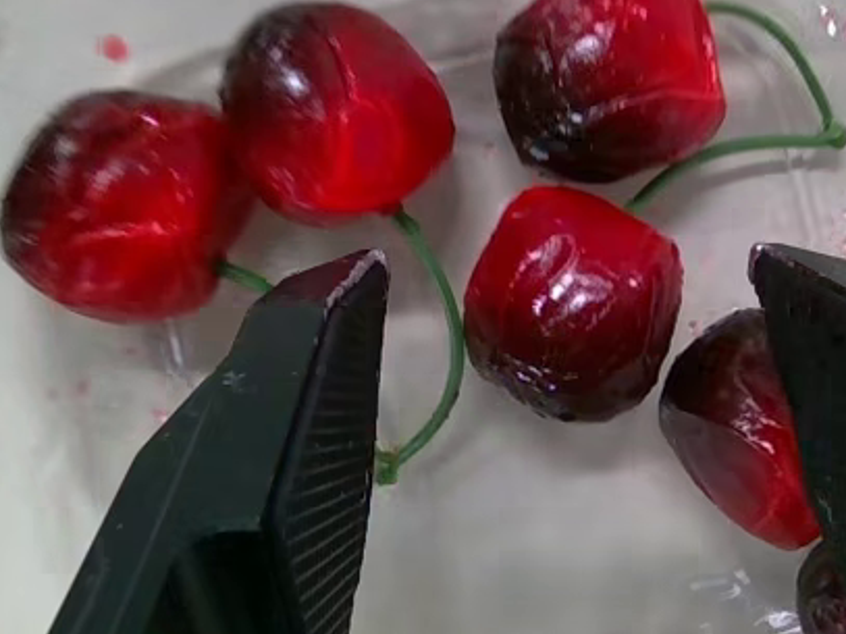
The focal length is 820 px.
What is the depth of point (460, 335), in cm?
12.5
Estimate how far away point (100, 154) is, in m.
0.105
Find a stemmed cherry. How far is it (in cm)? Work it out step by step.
Location: (614, 63)
Opposite edges: (500, 106), (713, 35)
Apparent size = sqrt((713 - 500)**2 + (106 - 35)**2) = 225 px
Physical size ~ 3.2 cm
Depth = focal length * physical size / apparent size = 820 * 3.2 / 225 = 11.7 cm
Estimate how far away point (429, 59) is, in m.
0.125
